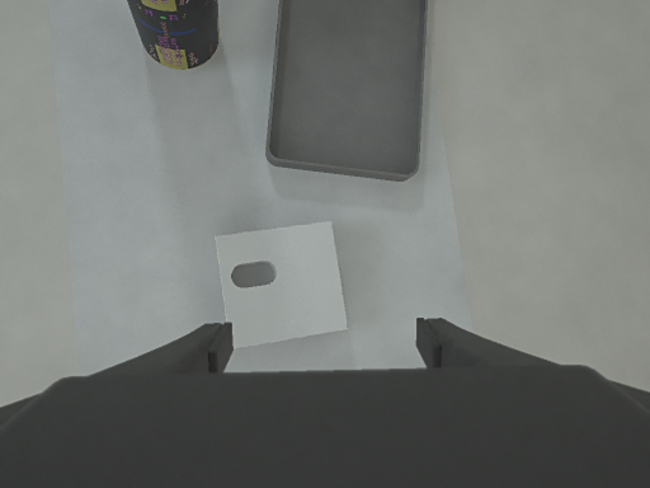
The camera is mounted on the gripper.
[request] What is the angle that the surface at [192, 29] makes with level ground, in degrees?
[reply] About 90 deg.
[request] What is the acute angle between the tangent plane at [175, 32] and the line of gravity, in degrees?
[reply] About 0 deg.
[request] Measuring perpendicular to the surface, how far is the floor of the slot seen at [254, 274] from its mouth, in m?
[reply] About 0.016 m.
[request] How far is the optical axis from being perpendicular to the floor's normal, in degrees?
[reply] About 78 deg.
